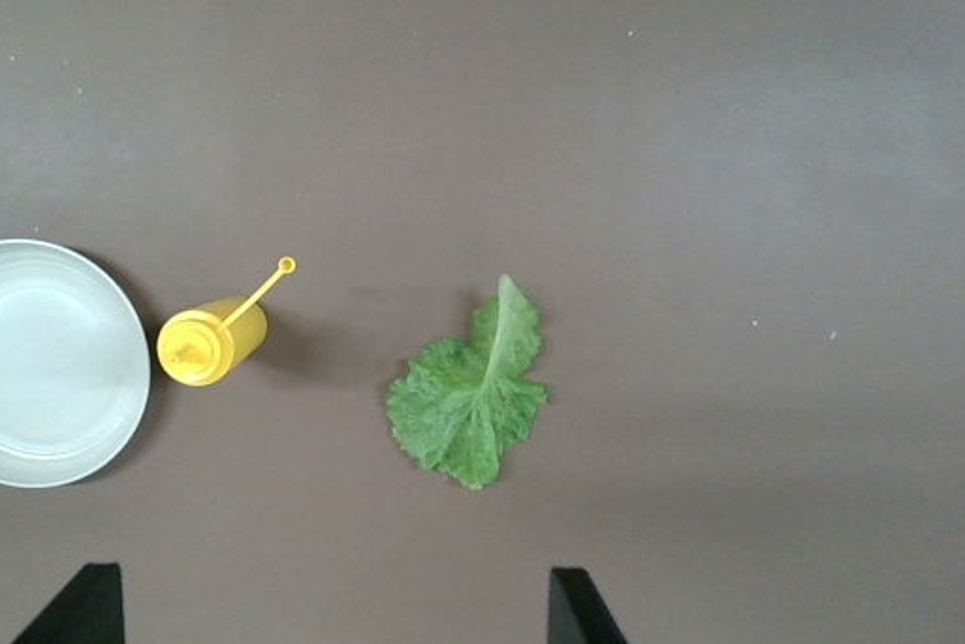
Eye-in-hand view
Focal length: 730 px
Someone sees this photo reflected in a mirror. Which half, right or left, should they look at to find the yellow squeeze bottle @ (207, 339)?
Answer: Right
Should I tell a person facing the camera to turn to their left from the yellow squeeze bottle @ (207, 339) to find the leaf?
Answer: Yes
